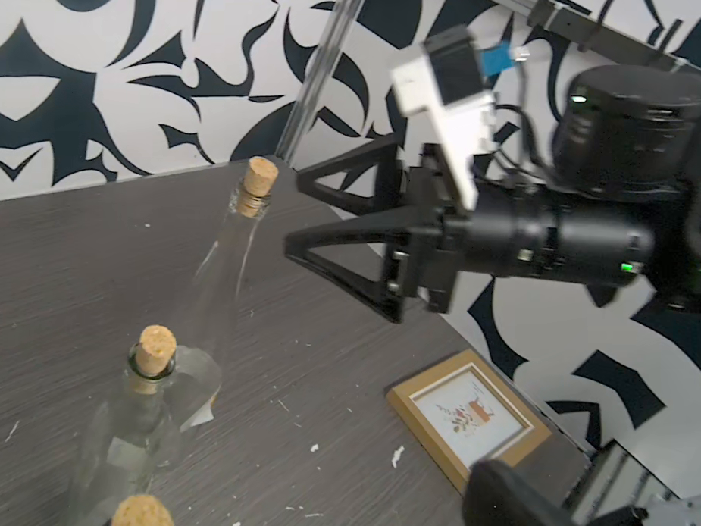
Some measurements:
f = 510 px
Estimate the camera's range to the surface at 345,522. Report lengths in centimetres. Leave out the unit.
58.8
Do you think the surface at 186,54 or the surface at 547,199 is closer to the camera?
surface at 547,199
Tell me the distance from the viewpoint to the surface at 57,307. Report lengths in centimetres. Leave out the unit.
57.0
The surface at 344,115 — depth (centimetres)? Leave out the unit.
103.7
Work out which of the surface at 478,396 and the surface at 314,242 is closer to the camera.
surface at 314,242
